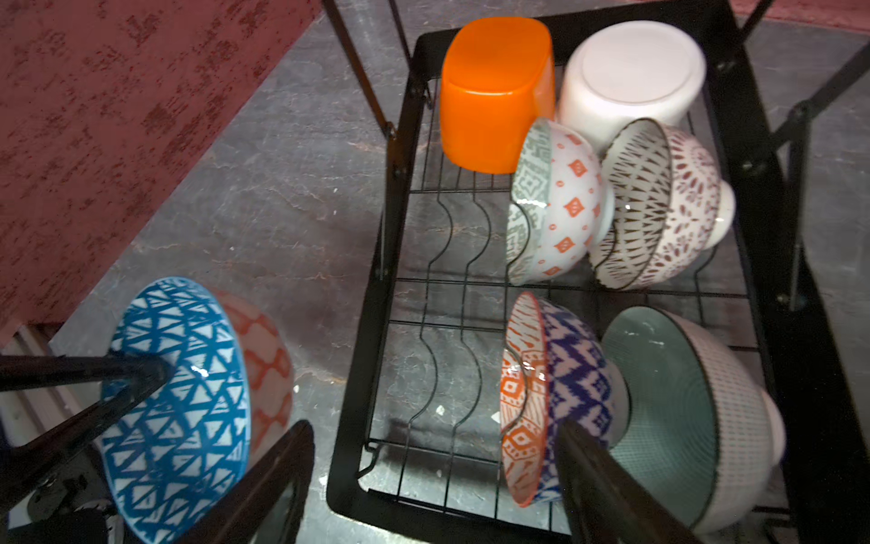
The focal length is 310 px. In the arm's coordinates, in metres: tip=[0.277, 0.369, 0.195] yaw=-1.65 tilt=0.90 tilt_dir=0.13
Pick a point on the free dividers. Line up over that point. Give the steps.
Free dividers: pixel (436, 376)
Spot straight below the gripper: (481, 417)
Error right in the picture ~ -0.036 m
Error up in the picture ~ 0.030 m
Picture right, in the arm's axes = (cos(yaw), sin(yaw)) = (cos(-1.65), sin(-1.65)) = (-0.079, -0.997)
Picture up, in the arm's axes = (-sin(yaw), cos(yaw)) = (0.997, -0.079)
Move = error right * picture right + error up * picture up = -0.036 * (-0.079, -0.997) + 0.030 * (0.997, -0.079) = (0.033, 0.034) m
Goal = tip + move = (0.277, 0.369) + (0.033, 0.034) = (0.310, 0.403) m
Distance to move = sqrt(0.033**2 + 0.034**2) = 0.047 m
Lined up before moving (within 0.02 m)? 0.047 >= 0.02, so no
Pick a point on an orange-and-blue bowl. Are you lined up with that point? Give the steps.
Orange-and-blue bowl: pixel (555, 400)
Spot straight below the gripper: (481, 417)
Error right in the picture ~ 0.046 m
Error up in the picture ~ 0.010 m
Picture right, in the arm's axes = (cos(yaw), sin(yaw)) = (cos(-1.65), sin(-1.65)) = (-0.079, -0.997)
Picture up, in the arm's axes = (-sin(yaw), cos(yaw)) = (0.997, -0.079)
Move = error right * picture right + error up * picture up = 0.046 * (-0.079, -0.997) + 0.010 * (0.997, -0.079) = (0.006, -0.047) m
Goal = tip + move = (0.277, 0.369) + (0.006, -0.047) = (0.283, 0.322) m
Distance to move = sqrt(0.006**2 + (-0.047)**2) = 0.047 m
Lined up (within 0.02 m)? 0.047 >= 0.02, so no
